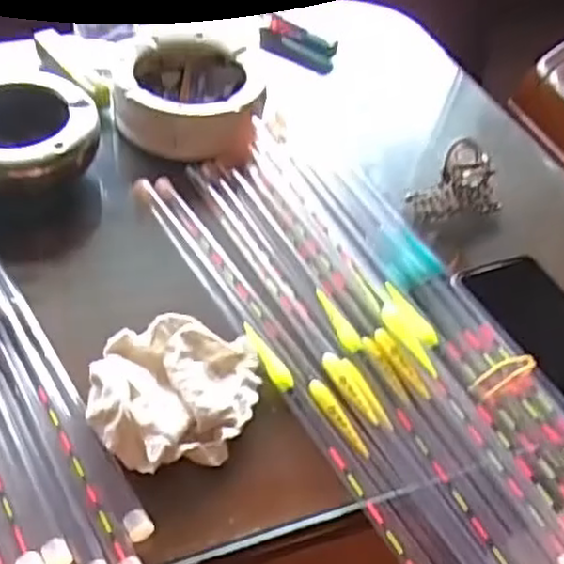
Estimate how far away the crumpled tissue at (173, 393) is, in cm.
47.2
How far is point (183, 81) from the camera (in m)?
0.663
